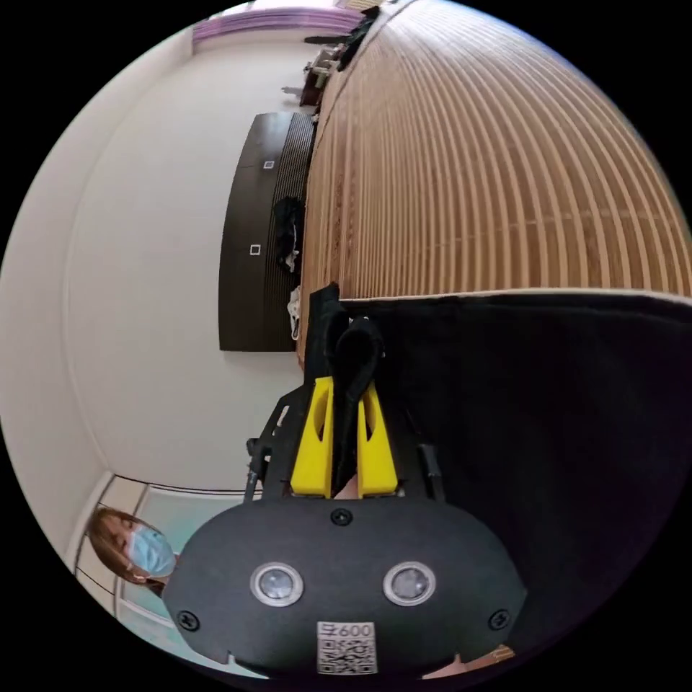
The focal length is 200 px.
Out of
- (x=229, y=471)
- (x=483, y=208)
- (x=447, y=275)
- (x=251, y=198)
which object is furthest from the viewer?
(x=229, y=471)

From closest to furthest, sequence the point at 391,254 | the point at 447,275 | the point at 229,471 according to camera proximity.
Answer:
the point at 447,275
the point at 391,254
the point at 229,471

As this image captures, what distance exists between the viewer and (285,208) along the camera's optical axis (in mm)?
1137

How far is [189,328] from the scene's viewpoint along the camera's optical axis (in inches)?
65.69

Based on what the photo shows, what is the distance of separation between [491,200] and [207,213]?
2306 millimetres

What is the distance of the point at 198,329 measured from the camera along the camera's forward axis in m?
1.700

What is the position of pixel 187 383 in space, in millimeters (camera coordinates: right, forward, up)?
(-1702, 1784, -298)

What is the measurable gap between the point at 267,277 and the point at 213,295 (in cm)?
56.4

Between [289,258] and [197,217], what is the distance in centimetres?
127.1

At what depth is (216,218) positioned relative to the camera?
1.455 metres

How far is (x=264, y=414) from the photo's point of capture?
2.163 meters

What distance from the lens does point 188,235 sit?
4.632 feet

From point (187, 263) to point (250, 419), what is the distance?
179.6cm

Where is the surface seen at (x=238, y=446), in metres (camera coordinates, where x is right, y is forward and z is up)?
(-1.318, 2.154, -1.110)

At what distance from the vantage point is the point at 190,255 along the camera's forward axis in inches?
58.34

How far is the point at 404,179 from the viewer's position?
29.5 cm

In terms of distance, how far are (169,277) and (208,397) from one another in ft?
4.353

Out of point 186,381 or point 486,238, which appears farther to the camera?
point 186,381

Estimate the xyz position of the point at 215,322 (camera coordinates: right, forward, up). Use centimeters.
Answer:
(-127.8, 174.2, 32.8)

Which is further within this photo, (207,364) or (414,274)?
(207,364)

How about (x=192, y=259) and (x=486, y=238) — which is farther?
(x=192, y=259)

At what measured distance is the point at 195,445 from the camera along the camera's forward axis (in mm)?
1941

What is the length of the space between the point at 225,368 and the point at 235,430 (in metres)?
0.772
